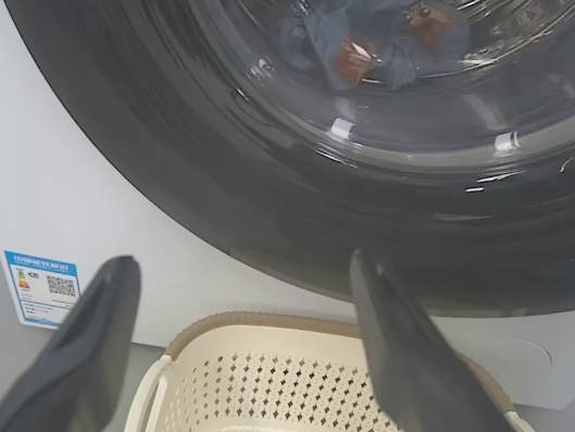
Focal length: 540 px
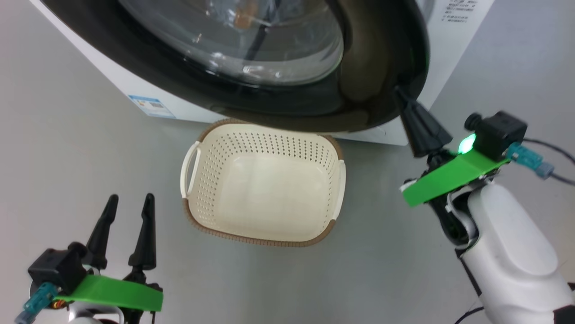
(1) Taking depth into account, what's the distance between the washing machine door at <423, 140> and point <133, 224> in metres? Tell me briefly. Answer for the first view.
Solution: Roughly 0.219 metres in a straight line.
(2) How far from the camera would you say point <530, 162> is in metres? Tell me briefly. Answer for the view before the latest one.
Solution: Close to 0.330 metres.
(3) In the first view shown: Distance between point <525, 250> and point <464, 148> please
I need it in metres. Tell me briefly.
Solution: They're about 0.074 metres apart.
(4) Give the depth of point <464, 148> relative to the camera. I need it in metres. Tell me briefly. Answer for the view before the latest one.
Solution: Its depth is about 0.348 metres.
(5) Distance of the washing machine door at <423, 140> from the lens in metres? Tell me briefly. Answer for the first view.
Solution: I'd say 0.353 metres.
